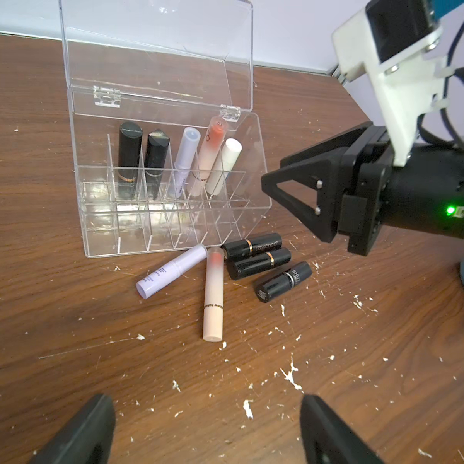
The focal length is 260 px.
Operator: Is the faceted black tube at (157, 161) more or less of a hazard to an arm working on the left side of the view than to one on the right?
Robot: more
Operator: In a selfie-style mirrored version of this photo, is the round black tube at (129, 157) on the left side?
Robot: no
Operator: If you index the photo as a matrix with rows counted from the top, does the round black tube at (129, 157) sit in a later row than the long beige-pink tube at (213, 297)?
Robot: no
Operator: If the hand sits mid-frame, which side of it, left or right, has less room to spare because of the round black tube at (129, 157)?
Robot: left
